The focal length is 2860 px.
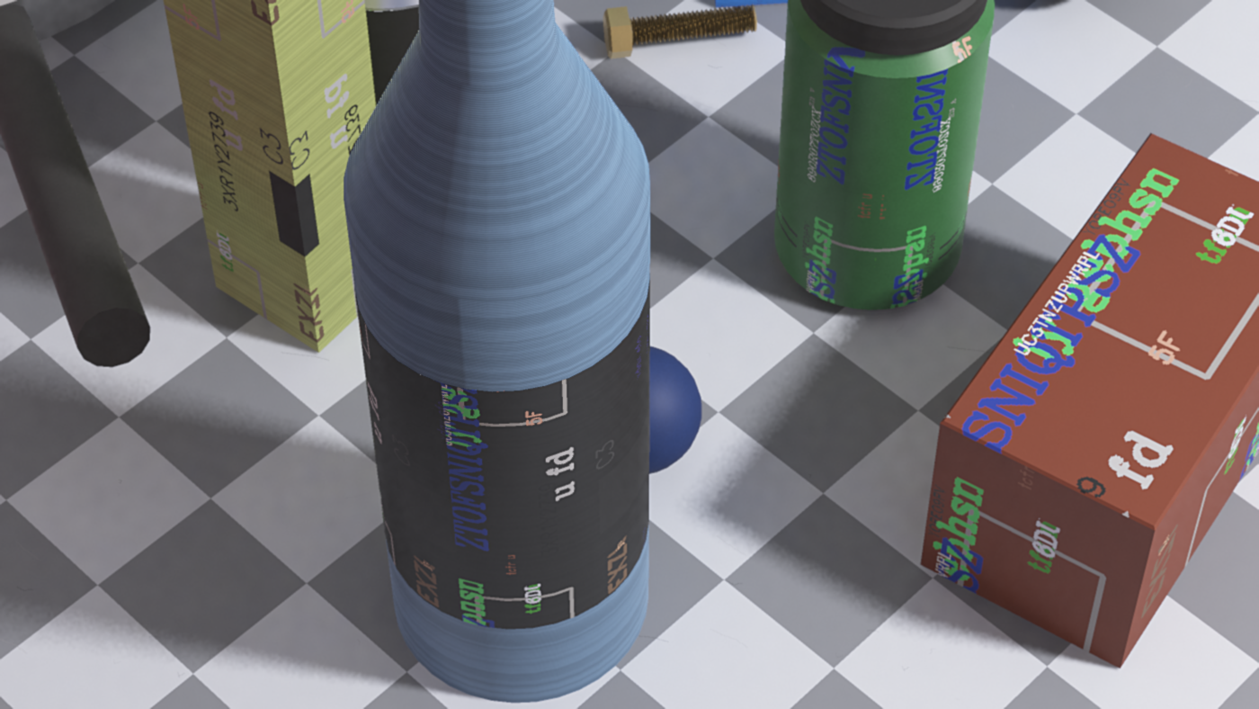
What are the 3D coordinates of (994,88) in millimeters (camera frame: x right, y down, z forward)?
(125, -91, 981)

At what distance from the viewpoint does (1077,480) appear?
0.790 m

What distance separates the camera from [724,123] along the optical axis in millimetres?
971

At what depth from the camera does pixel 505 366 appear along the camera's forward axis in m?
0.706

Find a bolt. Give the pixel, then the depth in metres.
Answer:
(672, 26), 0.985 metres

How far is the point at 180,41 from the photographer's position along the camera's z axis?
2.736 ft

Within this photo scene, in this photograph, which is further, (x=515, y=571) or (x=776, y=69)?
(x=776, y=69)

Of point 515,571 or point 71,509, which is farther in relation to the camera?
point 71,509

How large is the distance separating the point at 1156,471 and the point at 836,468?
0.401 ft

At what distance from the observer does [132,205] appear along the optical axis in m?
0.950

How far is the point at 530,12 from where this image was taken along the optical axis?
646 mm

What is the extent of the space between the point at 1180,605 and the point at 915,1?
0.197m

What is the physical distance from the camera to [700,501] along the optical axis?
2.873ft

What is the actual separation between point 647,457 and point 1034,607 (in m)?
0.132

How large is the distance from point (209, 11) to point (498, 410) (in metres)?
0.167

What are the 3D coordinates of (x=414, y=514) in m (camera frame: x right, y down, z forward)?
(-0.058, 0.043, 0.773)

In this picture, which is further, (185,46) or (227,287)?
(227,287)

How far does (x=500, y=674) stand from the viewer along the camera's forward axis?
82.0 cm
